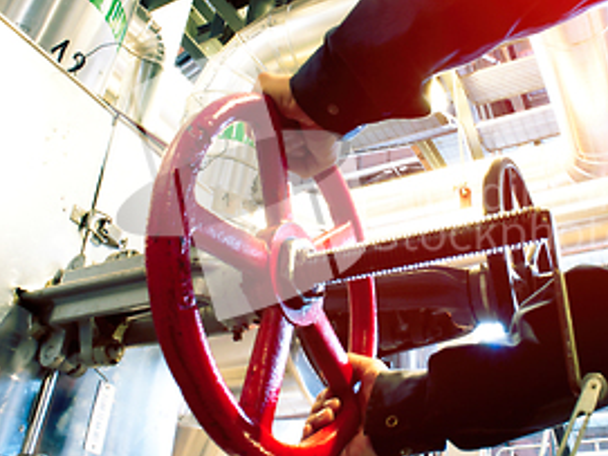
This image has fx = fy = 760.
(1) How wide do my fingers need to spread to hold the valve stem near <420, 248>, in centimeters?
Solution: 3.9 cm.
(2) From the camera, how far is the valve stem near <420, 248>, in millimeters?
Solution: 926 mm.
